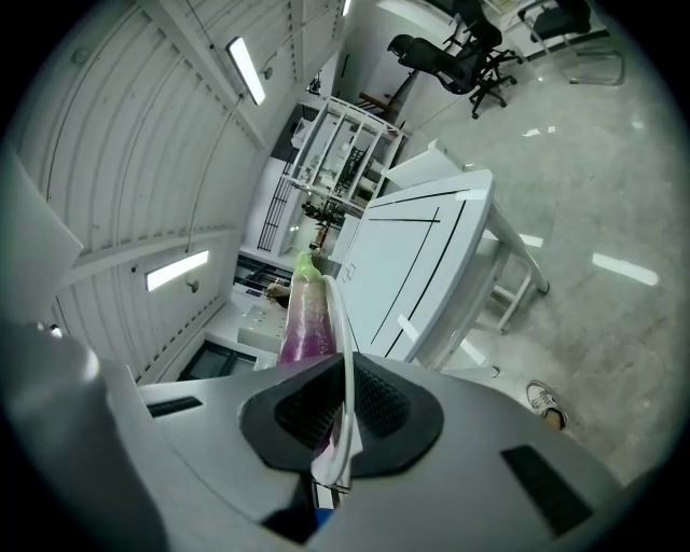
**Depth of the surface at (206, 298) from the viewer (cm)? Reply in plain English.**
From where the picture was taken, the surface at (206, 298) is about 298.1 centimetres away.

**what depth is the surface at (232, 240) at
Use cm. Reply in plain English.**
The surface at (232, 240) is at a depth of 329.6 centimetres.

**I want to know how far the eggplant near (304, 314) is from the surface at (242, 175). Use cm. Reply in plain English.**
The 3D distance between the eggplant near (304, 314) and the surface at (242, 175) comes to 396.3 centimetres.

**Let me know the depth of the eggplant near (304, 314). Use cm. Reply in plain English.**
The eggplant near (304, 314) has a depth from the camera of 13.1 centimetres.

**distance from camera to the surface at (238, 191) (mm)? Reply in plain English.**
The surface at (238, 191) appears at a camera distance of 2896 millimetres.

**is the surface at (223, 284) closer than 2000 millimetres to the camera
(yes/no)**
no

